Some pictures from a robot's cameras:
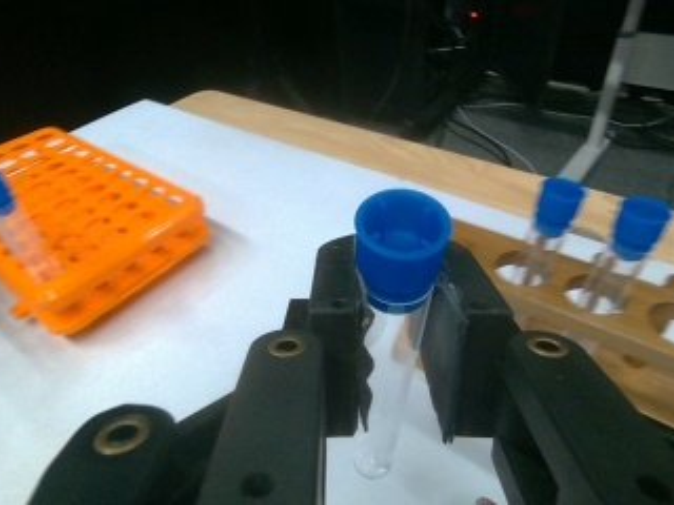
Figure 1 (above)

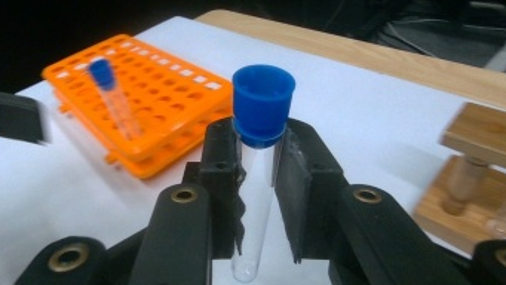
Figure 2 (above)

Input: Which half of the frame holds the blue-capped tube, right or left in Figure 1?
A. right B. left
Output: A
